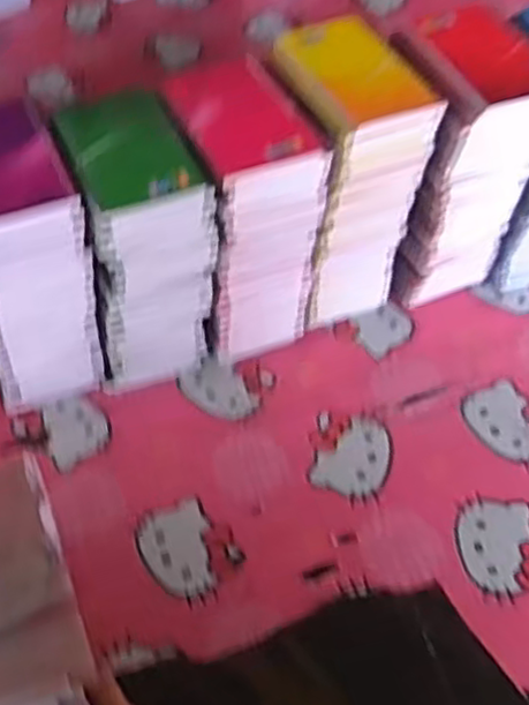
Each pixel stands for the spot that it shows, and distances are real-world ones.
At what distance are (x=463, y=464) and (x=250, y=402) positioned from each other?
194 mm

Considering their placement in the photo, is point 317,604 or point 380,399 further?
point 380,399

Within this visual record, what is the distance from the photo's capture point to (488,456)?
0.746 m

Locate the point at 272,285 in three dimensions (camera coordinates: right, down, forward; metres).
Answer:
(0.004, -0.060, 0.722)

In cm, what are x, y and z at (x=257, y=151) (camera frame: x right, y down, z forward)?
(-0.8, -14.9, 59.7)

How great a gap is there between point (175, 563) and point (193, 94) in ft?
1.254

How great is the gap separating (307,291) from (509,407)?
0.705ft

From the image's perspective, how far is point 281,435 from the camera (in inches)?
28.72

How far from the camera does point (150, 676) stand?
0.595 m

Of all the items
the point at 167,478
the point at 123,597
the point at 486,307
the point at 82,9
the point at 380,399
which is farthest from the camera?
the point at 82,9

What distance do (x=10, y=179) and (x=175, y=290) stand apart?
16.9 cm

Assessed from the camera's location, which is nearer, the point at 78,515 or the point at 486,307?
the point at 78,515

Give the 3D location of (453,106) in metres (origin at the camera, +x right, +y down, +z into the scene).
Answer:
(0.144, -0.193, 0.656)

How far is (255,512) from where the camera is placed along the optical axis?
67.7cm

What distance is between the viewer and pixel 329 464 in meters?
0.716

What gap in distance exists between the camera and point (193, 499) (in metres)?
0.678

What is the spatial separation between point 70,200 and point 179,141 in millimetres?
103

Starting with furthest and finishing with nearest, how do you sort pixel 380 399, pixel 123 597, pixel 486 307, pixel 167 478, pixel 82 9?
pixel 82 9 → pixel 486 307 → pixel 380 399 → pixel 167 478 → pixel 123 597

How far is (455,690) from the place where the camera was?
0.619m

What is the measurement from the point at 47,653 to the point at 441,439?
0.391 metres

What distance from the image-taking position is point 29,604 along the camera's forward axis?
61.7 cm

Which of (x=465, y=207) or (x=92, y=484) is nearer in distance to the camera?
(x=92, y=484)

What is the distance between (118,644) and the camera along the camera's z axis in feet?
1.966
